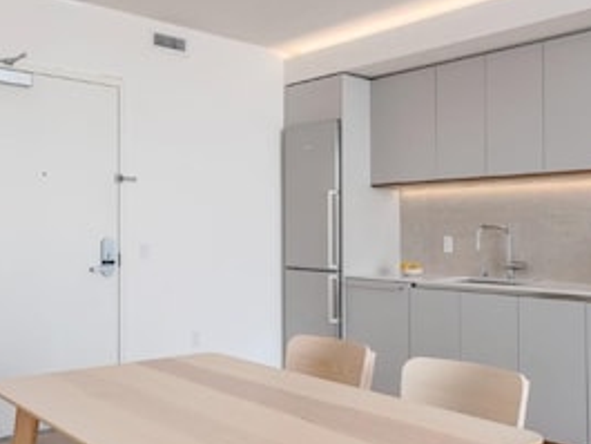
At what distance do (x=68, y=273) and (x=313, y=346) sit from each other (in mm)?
2302

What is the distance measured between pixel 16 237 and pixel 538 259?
3.17m

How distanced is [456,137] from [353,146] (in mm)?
798

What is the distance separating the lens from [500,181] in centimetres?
444

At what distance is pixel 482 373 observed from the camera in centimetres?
189

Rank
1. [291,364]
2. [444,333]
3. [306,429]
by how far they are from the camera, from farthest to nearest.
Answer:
1. [444,333]
2. [291,364]
3. [306,429]

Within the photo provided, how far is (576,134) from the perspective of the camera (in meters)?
3.73

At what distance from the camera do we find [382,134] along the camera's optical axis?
16.1ft

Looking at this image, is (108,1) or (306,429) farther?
(108,1)

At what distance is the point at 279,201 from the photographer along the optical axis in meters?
5.25

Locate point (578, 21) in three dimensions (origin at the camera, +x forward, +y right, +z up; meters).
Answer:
(3.58, 1.52, 1.06)

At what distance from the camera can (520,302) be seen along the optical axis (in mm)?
3657

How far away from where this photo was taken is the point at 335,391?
1922 millimetres

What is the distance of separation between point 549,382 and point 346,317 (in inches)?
63.2

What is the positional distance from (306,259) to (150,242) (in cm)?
114

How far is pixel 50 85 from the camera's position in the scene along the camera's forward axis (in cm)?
418

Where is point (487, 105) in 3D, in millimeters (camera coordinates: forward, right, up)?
(4197, 1205, 716)

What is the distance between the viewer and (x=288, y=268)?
17.0 ft

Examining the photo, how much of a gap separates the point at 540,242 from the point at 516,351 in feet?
2.91

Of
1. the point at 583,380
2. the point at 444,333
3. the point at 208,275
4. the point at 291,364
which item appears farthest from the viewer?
the point at 208,275

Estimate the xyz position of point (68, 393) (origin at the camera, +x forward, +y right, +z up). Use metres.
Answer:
(1.91, -0.63, -0.48)

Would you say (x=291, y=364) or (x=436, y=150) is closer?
(x=291, y=364)
